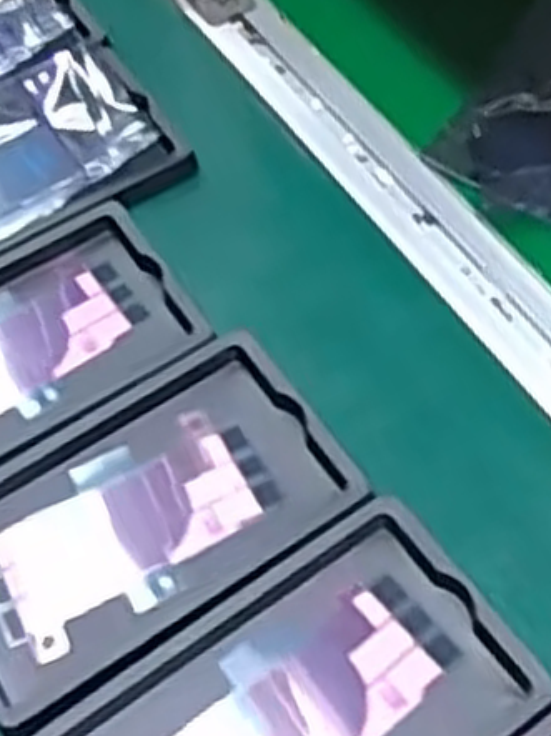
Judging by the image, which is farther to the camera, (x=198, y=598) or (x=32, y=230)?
(x=32, y=230)

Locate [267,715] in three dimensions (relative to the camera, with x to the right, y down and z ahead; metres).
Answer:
(-0.004, 0.119, 0.447)

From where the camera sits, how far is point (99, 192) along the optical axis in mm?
560

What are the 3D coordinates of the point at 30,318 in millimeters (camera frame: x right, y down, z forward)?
(-109, -22, 539)

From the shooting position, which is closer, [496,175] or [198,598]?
[198,598]

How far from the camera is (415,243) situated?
565 mm

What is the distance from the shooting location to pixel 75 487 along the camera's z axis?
49.5 cm

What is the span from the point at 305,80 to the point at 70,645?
0.306 meters

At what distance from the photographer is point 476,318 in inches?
21.35

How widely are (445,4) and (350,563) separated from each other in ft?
1.071

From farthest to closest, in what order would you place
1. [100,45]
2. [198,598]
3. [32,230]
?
[100,45], [32,230], [198,598]

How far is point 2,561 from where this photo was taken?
1.578 feet

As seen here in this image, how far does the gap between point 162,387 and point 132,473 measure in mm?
38

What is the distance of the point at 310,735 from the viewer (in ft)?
1.459

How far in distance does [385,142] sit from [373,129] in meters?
0.011

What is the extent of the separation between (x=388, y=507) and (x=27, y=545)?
14.0cm

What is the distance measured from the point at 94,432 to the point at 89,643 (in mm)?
84

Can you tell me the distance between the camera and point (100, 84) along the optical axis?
1.960ft

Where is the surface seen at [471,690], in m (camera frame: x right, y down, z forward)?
(0.067, 0.109, 0.449)

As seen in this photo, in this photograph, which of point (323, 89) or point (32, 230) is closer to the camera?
point (32, 230)

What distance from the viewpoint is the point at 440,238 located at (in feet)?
1.855

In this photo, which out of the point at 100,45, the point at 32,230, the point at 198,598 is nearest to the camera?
the point at 198,598

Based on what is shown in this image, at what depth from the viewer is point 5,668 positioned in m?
0.458
